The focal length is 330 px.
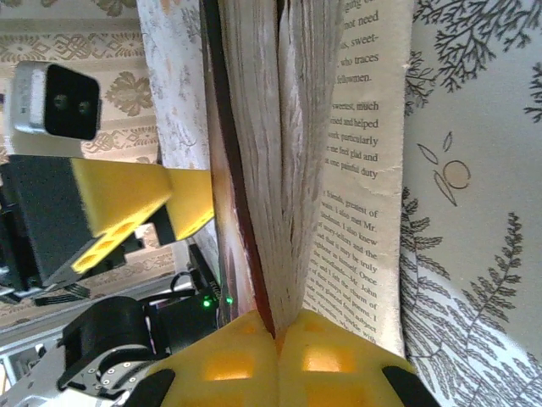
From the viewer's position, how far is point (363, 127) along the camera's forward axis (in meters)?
0.108

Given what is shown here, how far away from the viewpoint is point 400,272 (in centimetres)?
10.9

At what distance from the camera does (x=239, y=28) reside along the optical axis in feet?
0.259

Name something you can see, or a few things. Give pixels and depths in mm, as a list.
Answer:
- book (262, 128): 83 mm

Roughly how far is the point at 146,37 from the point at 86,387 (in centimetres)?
37.4

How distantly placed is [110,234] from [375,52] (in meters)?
0.127

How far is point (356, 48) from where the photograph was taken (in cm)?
10.2

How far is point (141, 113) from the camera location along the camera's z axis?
1.744ft

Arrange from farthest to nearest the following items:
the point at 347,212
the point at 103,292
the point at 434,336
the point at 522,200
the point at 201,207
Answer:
the point at 103,292 → the point at 201,207 → the point at 347,212 → the point at 434,336 → the point at 522,200

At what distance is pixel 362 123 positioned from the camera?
0.108m

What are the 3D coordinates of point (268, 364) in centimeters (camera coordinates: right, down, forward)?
(-0.1, 3.2, 6.5)

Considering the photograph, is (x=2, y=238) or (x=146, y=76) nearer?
(x=2, y=238)

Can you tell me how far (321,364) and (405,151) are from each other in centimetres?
6.2

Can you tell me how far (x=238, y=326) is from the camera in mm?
81

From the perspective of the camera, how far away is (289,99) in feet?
0.283

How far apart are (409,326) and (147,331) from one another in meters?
0.282

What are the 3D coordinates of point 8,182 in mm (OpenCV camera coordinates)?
(-118, -9, 145)

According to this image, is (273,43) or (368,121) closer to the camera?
(273,43)
